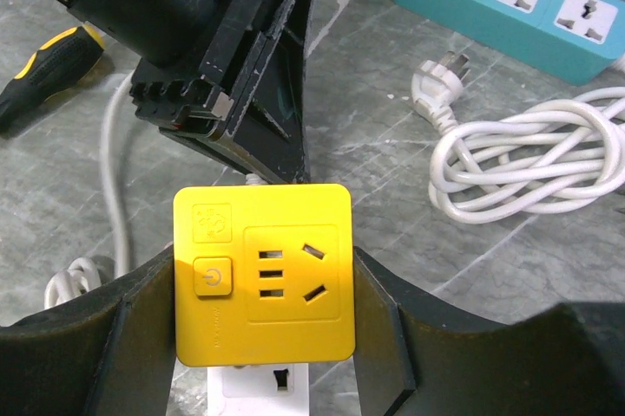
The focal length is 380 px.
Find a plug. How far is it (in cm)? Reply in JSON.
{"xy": [263, 255], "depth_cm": 12.2}
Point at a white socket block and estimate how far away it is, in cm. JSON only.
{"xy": [582, 19], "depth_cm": 25.0}
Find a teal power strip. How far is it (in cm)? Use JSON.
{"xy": [565, 36], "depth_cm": 24.6}
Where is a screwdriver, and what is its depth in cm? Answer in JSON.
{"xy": [64, 60], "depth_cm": 25.7}
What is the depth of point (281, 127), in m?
0.195
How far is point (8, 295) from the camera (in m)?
0.242
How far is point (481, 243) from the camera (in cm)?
24.4
